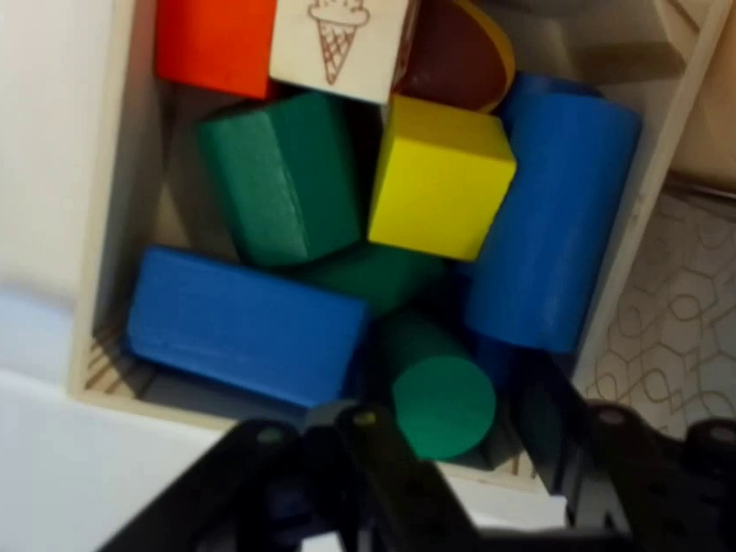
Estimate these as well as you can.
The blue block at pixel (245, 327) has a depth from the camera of 159 mm.
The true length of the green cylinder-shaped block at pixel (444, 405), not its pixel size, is 40 mm.
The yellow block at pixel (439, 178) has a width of 32 mm.
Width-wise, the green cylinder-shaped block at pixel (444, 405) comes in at 23 mm.
